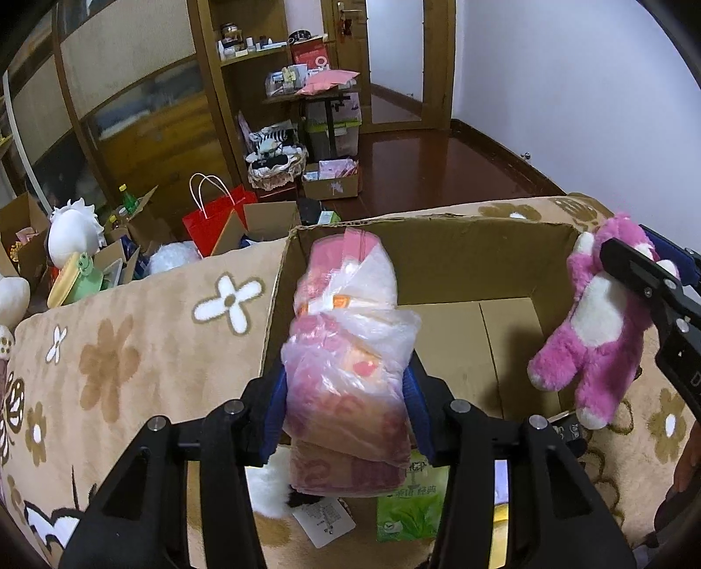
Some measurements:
What's the distance to the spot at (245, 93) from the camera position?
=> Maybe 97.1 centimeters.
Length of the straight line joining the spot at (141, 131) and the spot at (170, 385)?
=> About 125.4 centimeters.
which one closer to camera, the spot at (236, 282) or the spot at (447, 280)?
=> The spot at (447, 280) is closer to the camera.
Can you see whether the spot at (462, 94) or the spot at (141, 131) is farther from the camera?
=> I think the spot at (462, 94).
